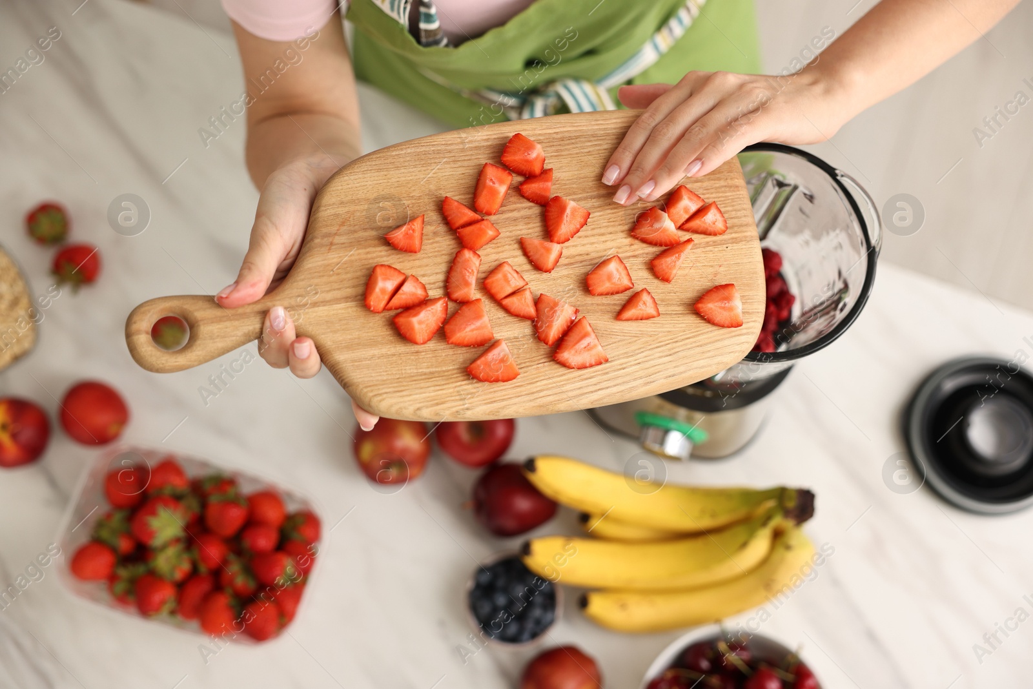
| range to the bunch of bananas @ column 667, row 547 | 682 millimeters. |
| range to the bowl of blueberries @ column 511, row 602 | 654 millimeters. |
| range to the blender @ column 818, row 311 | 587 millimeters. |
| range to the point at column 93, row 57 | 752 millimeters. |
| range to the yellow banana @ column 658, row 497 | 670 millimeters. |
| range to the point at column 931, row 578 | 687 millimeters. |
